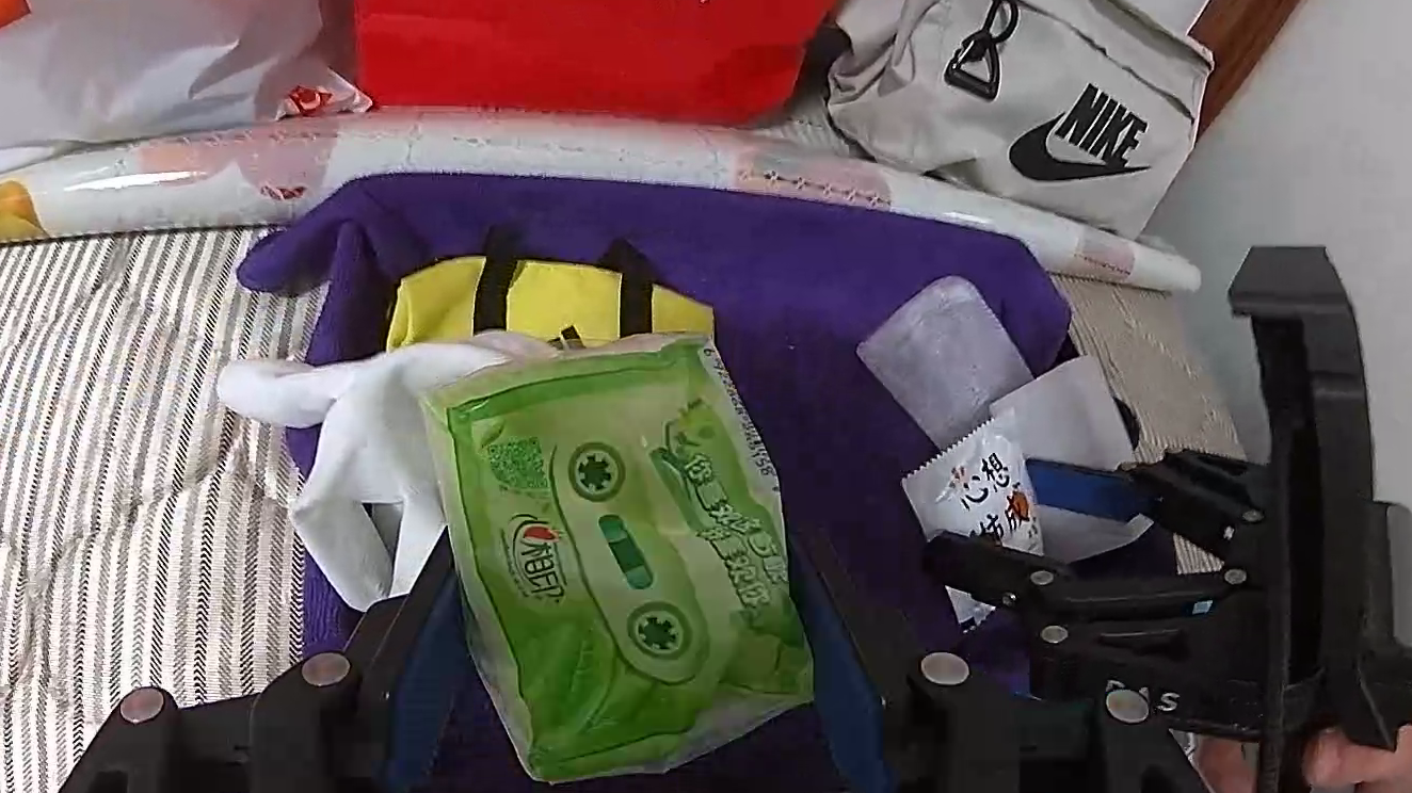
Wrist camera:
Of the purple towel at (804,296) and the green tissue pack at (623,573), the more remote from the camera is the purple towel.
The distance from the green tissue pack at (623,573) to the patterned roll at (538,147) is 0.19 m.
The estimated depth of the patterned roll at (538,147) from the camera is 0.24 m.
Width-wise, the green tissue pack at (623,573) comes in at 0.05 m.
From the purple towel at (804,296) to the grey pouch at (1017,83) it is 0.19 m.
